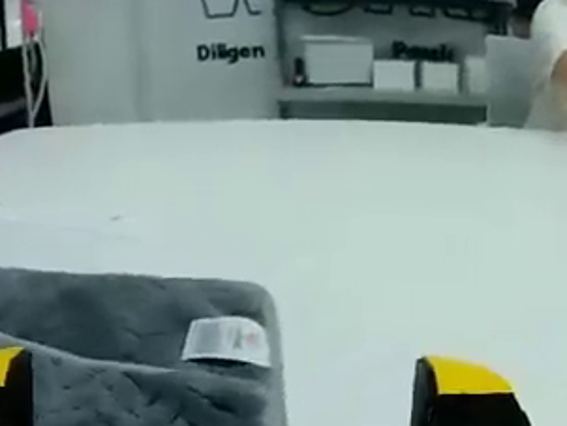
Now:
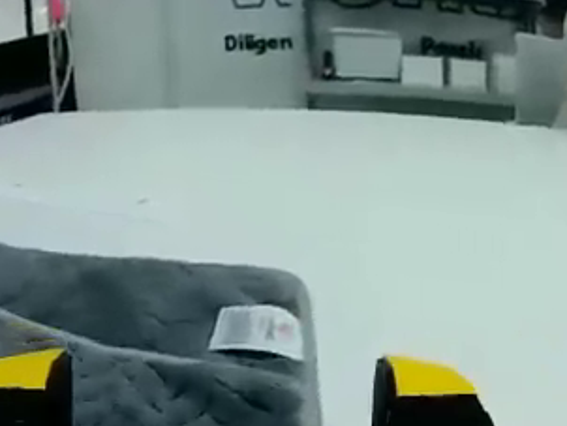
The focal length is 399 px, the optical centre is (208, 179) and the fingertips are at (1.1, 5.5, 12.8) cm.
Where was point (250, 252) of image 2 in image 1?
[222, 266]
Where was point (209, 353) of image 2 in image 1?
[182, 363]
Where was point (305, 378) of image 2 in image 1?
[270, 383]
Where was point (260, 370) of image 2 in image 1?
[228, 377]
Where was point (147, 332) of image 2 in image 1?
[125, 346]
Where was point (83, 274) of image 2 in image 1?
[62, 292]
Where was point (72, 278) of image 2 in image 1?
[51, 296]
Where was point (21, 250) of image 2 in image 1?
[3, 269]
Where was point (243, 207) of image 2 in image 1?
[213, 221]
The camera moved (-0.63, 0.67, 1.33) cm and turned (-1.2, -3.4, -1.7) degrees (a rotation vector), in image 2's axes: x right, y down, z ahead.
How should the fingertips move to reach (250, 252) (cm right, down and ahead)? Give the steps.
Match in image 1: (222, 266)
Lens distortion: small
Without the rotation = (222, 266) rotated by (1.2, 3.4, 1.7) degrees = (243, 258)
Parallax in x = 243 - 250 = -7 px, too small to triangulate
Depth: about 30.7 cm
Right of the camera = (x - centre x) * depth / focal length = (250 - 208) * 30.7 / 399 = 3.2 cm
Down from the camera = (y - centre y) * depth / focal length = (252 - 179) * 30.7 / 399 = 5.6 cm
From the fingertips = (right, down, depth) - fingertips = (3.2, 5.6, 30.7) - (1.1, 5.5, 12.8) = (2.1, 0.1, 17.9) cm
Between the fingers? no
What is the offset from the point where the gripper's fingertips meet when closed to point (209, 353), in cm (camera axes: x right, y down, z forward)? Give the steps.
Match in image 1: (182, 363)
Lens distortion: too large to triangulate
Depth: about 19.6 cm
Right of the camera: about 0.0 cm
Down from the camera: about 9.2 cm
From the fingertips = (right, down, depth) - fingertips = (0.0, 9.2, 19.6) - (1.1, 5.5, 12.8) = (-1.1, 3.7, 6.8) cm
Between the fingers? no
